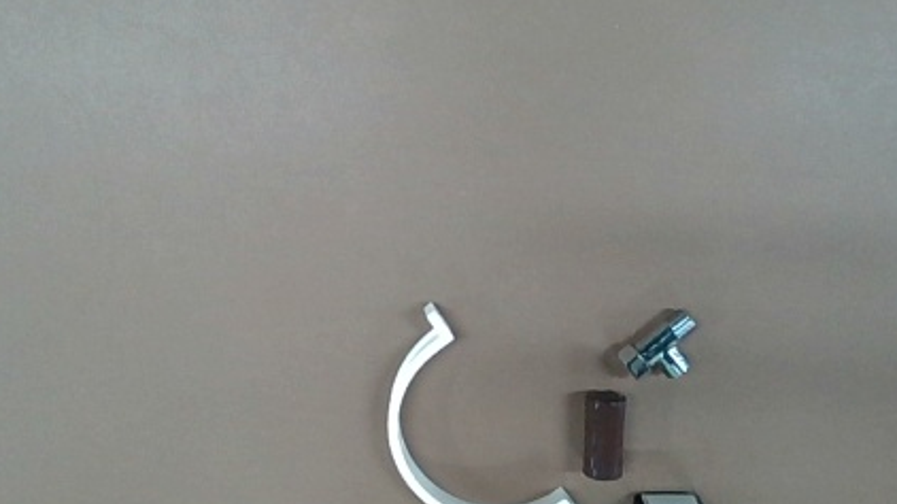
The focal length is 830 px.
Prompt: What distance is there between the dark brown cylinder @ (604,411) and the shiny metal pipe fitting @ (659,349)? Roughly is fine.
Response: 2 inches

